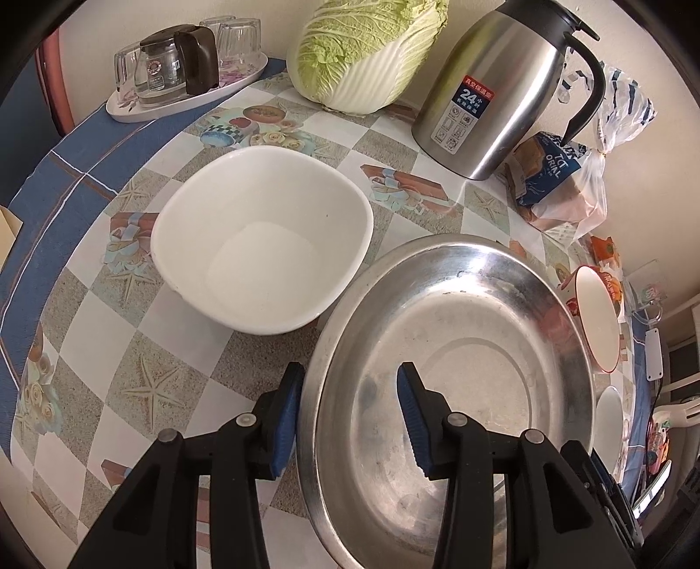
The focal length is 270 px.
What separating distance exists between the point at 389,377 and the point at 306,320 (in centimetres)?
5.8

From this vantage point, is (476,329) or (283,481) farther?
(476,329)

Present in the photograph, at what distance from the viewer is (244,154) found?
13.9cm

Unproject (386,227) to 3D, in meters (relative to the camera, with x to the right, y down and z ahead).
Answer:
(0.032, -0.062, 0.218)

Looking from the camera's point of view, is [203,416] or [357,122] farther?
[357,122]

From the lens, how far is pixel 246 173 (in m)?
0.149

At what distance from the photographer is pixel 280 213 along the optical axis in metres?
0.187

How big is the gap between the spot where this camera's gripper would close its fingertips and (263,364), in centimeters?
6.1

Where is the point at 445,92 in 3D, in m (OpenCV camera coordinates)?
(0.105, -0.229, 0.215)

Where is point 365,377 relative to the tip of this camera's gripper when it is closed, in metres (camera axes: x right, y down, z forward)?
(0.009, 0.005, 0.005)

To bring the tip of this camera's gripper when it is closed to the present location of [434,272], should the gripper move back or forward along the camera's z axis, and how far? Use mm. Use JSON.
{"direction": "forward", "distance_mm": 28}

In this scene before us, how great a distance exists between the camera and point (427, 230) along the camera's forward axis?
0.229 meters

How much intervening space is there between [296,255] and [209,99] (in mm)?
263

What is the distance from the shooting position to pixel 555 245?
0.291 metres

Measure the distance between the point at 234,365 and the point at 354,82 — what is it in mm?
282

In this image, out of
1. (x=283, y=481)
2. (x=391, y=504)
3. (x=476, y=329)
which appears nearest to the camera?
(x=391, y=504)

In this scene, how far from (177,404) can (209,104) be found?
33.0 centimetres

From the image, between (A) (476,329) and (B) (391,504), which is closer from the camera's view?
(B) (391,504)

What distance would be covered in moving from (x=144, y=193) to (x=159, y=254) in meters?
0.138

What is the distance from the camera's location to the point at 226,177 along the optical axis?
0.142 meters

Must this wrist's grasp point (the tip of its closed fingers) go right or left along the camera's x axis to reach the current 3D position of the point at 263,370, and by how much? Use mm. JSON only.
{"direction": "left", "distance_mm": 53}

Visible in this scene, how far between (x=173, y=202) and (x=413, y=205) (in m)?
0.200

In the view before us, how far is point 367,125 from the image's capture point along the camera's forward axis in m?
0.277

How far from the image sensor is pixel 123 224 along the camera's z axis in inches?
6.37

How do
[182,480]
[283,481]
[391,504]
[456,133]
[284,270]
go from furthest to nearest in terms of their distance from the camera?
[456,133] → [284,270] → [283,481] → [391,504] → [182,480]

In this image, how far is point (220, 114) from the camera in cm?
22.9

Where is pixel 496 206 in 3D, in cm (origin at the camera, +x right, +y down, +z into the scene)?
(18.0, -11.5, 27.8)
